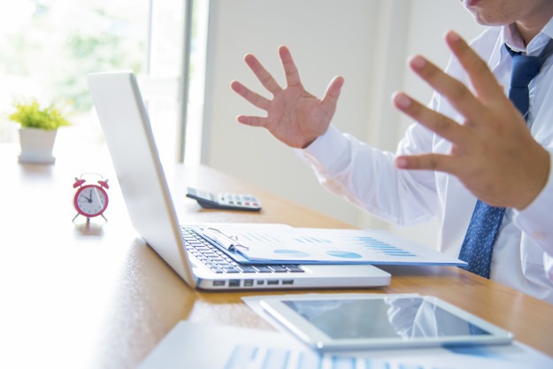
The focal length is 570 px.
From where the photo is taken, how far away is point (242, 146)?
304 centimetres

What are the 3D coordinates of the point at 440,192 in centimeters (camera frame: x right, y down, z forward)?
(39, 2, 134)

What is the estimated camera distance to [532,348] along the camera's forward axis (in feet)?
1.77

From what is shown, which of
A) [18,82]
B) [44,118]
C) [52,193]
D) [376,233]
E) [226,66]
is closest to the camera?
[376,233]

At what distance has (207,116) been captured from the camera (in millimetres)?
2947

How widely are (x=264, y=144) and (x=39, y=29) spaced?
5.54 m

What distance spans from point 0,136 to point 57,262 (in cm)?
431

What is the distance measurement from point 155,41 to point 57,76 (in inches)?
211

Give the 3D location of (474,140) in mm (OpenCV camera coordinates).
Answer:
(193, -43, 554)

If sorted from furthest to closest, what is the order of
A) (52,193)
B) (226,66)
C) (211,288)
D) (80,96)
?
(80,96), (226,66), (52,193), (211,288)

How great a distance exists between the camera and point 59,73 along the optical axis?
8.00 m

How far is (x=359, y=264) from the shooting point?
744 millimetres

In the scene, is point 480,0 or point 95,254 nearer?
point 95,254

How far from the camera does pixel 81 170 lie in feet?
5.29

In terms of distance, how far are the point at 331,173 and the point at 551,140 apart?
516mm

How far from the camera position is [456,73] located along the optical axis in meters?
1.39

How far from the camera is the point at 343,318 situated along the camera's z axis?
1.79 ft

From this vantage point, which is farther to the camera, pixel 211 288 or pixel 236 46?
pixel 236 46

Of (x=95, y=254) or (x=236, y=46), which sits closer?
(x=95, y=254)

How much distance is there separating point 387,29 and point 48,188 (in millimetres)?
2325

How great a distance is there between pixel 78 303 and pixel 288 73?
72 cm

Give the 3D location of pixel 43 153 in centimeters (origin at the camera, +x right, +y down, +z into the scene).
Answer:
(-69, -9, 168)

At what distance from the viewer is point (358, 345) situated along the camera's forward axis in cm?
48
